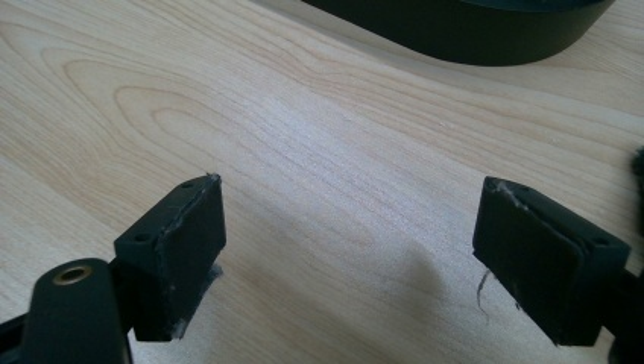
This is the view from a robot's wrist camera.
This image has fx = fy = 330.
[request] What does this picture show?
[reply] It shows a black two-fingered gripper over a pale wood-grain surface, with part of a dark, rounded object at the top.
[request] What distance separates the desk at (304,137) from the spot at (473,31) in meters? No need to be exact. Use a full sentence.
[reply] The distance from the desk at (304,137) to the spot at (473,31) is 0.09 m.
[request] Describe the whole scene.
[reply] Two black gripper fingers with worn, frayed inner faces are spread apart over a light wood-grain surface. Part of a dark object with a rounded end is at the top of the view, and a dark, fuzzy-looking shape is just visible at the right edge. Nothing is held between the fingers.
[request] Tell me if pixel (170,146) is farther away than the round brass-coloured rivet at (73,273). Write 1 for yes and 0 for no.
[reply] 1
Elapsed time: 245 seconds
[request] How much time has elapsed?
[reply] 245 seconds
[request] Which is the more distant of pixel (626,143) and pixel (173,332)? Use a full sentence.
[reply] Of pixel (626,143) and pixel (173,332), the one sitting further away is pixel (626,143).
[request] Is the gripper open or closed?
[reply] The gripper is open.
[request] What's the z-distance of the spot at (473,31) from the camera in meters? No need to be exact. Use a full sentence.
[reply] The spot at (473,31) appears at a camera distance of 0.14 m.
